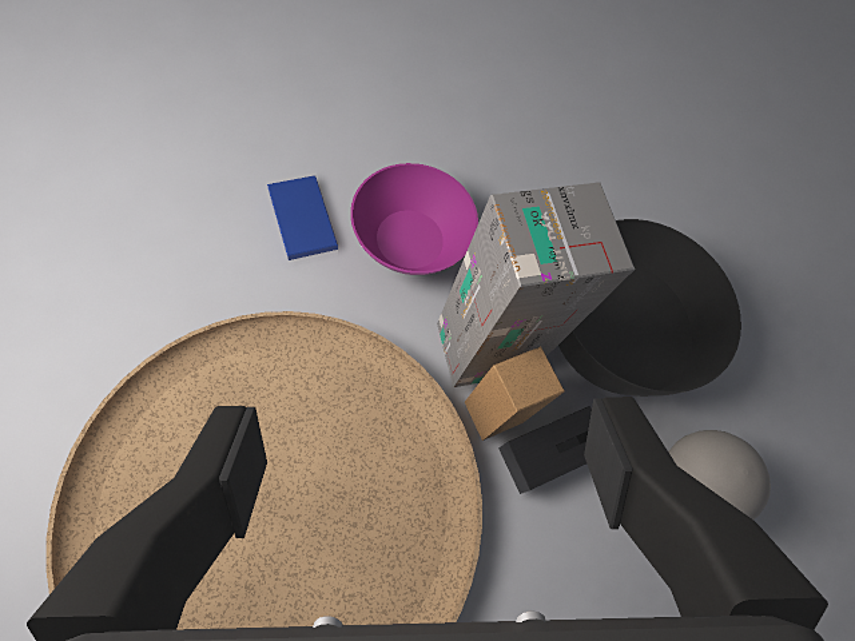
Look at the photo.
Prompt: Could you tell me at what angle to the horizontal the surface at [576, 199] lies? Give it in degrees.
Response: 0

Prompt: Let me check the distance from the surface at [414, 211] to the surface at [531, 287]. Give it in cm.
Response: 22.9

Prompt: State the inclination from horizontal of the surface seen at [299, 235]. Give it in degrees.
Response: 0

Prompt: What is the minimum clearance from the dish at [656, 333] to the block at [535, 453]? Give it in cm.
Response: 2.1

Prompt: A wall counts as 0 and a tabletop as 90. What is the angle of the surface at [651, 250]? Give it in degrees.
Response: 14

